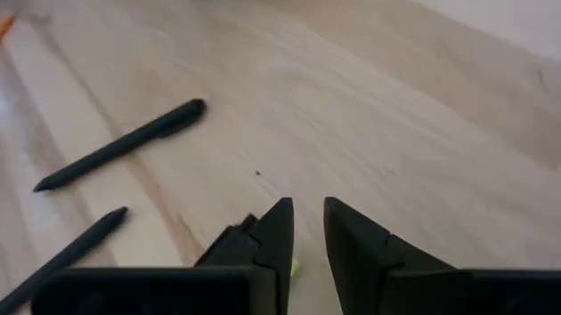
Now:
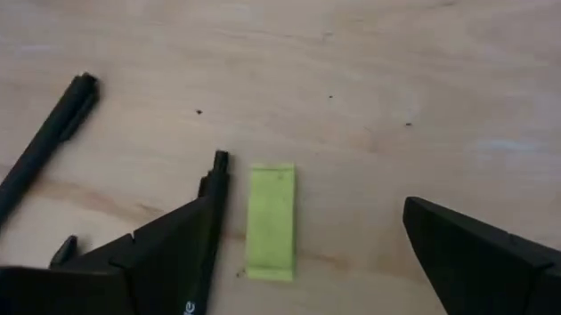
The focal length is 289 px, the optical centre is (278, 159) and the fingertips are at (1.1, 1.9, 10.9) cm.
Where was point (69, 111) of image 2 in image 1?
[176, 118]
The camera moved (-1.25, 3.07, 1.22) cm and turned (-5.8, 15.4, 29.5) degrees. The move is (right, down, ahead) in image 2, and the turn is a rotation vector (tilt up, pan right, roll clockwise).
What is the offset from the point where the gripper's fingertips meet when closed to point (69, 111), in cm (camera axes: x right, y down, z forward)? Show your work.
Same point in image 1: (176, 118)
Lens distortion: small
Corrected for the turn = (176, 118) rotated by (5.8, -15.4, -29.5) degrees = (62, 167)
Disparity in y = 167 − 111 = 56 px
Pixels from centre = 167 − 159 = 8 px
Depth = (focal length × move down − pixels from centre × move ahead) / disparity = (289 × 3.07 − 8 × 1.22) / 56 = (887.23 − 9.76) / 56 = 877.47 / 56 = 15.7 cm
Right of the camera ≈ -11.6 cm
Down from the camera ≈ -2.7 cm
From the fingertips = (right, down, depth) − fingertips = (-11.6, -2.7, 15.7) − (1.1, 1.9, 10.9) = (-12.7, -4.6, 4.8) cm
Would the fingertips close on that exact spot? no
